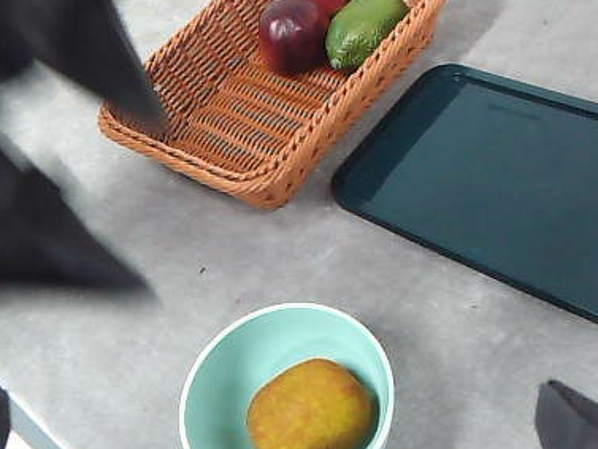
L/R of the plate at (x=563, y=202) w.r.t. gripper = right
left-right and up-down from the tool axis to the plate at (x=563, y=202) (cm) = 19 right, 8 down
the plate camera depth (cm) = 48
